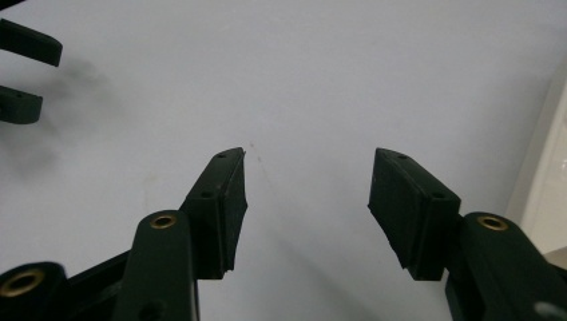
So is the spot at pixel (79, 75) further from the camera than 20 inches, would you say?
No.
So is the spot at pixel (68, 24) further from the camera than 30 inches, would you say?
No.
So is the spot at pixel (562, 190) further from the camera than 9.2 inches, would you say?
No.
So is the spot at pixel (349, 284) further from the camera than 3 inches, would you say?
Yes.
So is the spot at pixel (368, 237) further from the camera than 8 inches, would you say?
No.
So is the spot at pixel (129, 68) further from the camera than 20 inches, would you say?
No.
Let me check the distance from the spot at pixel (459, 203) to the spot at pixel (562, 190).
5.2 inches.
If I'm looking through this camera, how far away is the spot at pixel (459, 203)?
2.8 inches.
